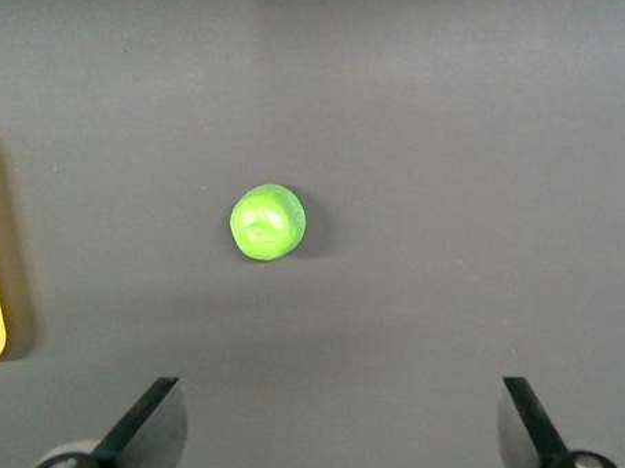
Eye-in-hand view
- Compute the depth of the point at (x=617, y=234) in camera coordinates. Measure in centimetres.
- approx. 55.7 cm
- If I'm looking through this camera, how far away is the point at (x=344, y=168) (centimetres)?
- approx. 57.6 cm
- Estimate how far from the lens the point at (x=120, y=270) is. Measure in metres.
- approx. 0.627 m
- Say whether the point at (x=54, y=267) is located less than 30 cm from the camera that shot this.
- no
